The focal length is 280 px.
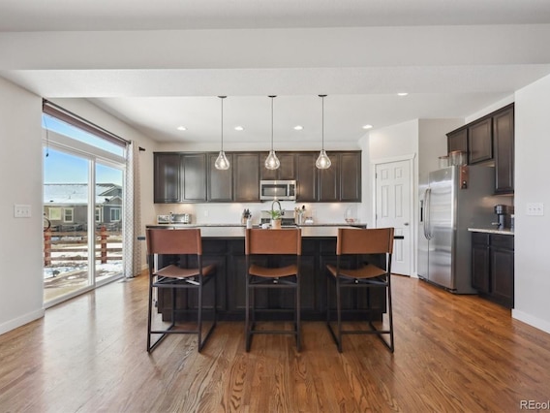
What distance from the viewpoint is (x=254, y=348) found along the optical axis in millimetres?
2230

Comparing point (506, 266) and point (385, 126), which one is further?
point (385, 126)

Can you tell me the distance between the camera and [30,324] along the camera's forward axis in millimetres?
2679

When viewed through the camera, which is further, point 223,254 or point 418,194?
point 418,194

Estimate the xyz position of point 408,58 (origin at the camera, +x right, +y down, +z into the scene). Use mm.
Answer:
(1104, -1224, 2300)

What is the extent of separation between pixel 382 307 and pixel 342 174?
3.43 meters

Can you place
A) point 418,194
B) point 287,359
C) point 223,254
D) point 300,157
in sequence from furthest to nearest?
point 300,157 → point 418,194 → point 223,254 → point 287,359

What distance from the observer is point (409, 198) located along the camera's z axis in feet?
15.1

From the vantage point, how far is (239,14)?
2173 millimetres

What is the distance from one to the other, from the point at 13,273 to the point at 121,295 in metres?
1.28

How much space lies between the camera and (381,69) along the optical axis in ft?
7.70

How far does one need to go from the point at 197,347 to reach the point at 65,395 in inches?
34.1

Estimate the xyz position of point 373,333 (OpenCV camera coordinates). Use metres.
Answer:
(0.83, 1.07, 2.33)

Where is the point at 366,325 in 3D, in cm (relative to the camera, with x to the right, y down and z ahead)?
(89, 115, 270)

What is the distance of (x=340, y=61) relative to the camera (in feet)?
7.57

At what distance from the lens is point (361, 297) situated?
2760 mm

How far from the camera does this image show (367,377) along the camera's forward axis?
184 centimetres

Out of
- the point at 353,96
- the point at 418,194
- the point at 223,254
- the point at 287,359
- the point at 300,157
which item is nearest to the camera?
the point at 287,359

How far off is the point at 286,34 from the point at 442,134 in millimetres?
3432

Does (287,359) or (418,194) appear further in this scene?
(418,194)

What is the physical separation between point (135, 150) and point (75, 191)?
1386 mm

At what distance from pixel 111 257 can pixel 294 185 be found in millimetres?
3514

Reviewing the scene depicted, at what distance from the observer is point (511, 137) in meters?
3.32
